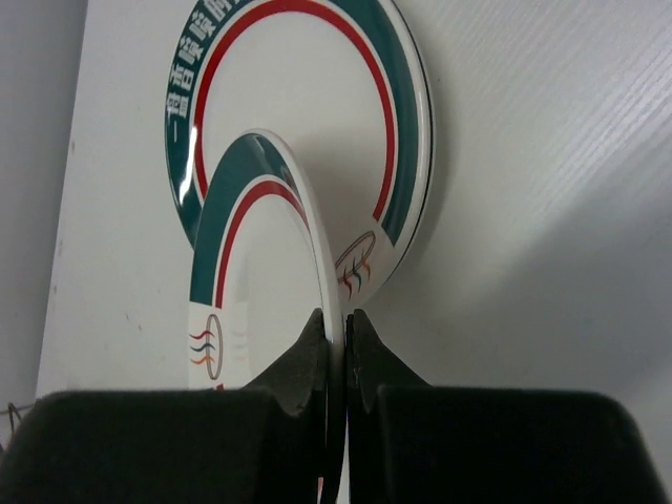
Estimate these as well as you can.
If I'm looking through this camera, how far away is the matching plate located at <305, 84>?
9.2 inches

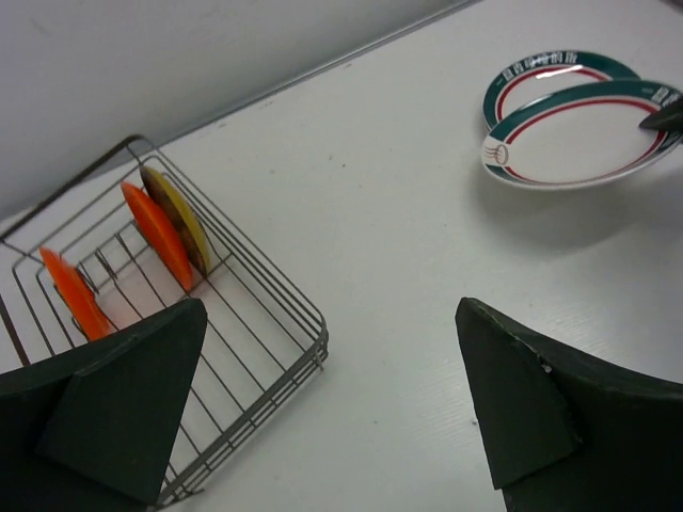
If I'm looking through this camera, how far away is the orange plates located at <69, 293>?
17.0 inches

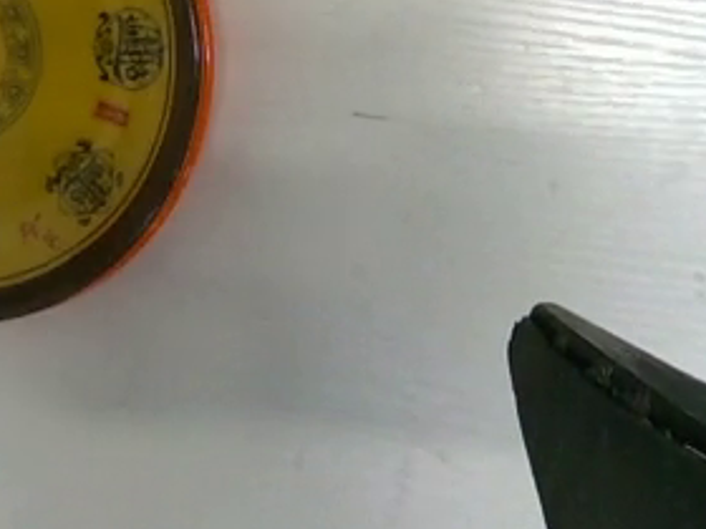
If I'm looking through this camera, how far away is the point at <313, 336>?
11.1 inches

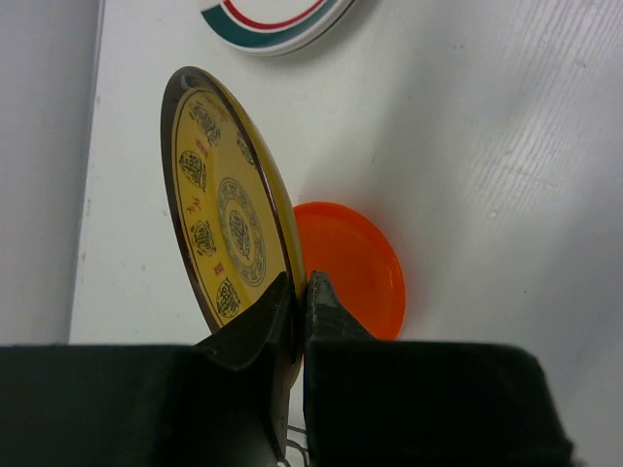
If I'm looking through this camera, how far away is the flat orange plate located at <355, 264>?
12.5 inches

